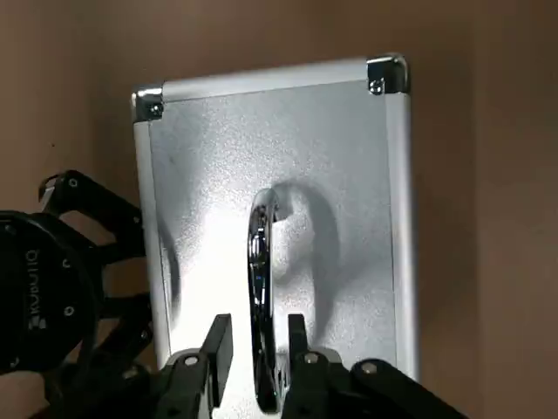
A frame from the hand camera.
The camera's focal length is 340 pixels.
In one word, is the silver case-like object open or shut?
Shut
Which one is less deep in the scene, the chrome carry handle at (260, 261) or the surface at (113, 387)?
The surface at (113, 387)
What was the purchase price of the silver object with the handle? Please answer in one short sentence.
The photo does not show the price, so it cannot be determined.
Please report the distance between the lens and the surface at (300, 225).
18.4 centimetres
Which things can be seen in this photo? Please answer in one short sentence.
A silver panel with a metal frame and a shiny handle, black gripper parts and a brown surface are visible.
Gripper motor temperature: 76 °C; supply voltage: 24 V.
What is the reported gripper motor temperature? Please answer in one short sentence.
The reported gripper motor temperature is 76 °C.
